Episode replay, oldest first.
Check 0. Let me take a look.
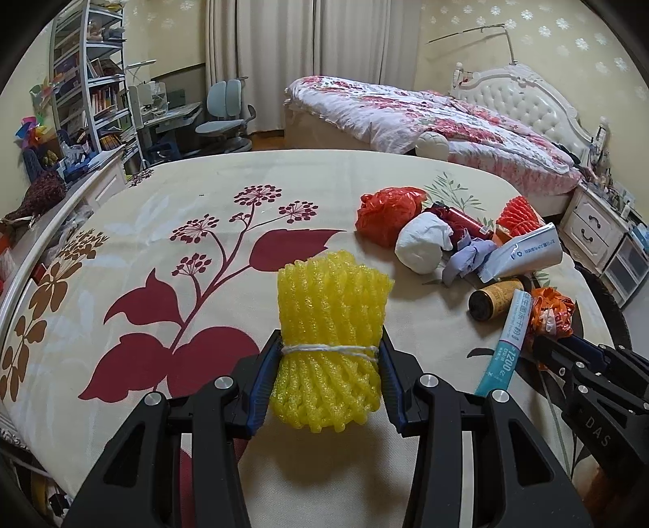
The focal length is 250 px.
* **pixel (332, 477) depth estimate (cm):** 9.3
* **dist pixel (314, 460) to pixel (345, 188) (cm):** 27.5
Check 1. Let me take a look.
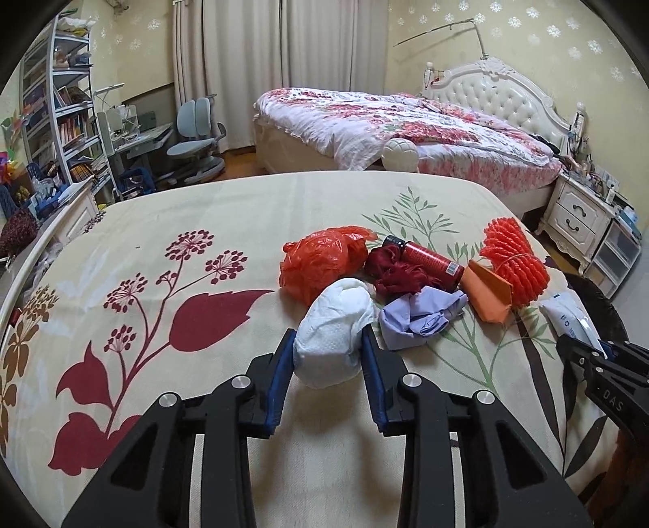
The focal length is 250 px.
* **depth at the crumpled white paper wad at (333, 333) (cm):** 10.4
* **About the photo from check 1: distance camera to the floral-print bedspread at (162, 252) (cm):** 22.7
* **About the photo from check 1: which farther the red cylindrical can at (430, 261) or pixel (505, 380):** red cylindrical can at (430, 261)
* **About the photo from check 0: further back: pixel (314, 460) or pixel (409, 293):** pixel (409, 293)
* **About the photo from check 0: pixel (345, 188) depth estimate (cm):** 28.9
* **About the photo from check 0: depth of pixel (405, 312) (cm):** 16.5
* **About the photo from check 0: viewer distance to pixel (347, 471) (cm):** 9.5
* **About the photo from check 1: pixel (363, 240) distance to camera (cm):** 18.4
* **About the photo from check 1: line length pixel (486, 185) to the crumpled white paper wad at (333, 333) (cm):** 100.5
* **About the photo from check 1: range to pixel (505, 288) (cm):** 14.8
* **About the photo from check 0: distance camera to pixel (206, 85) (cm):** 181.2
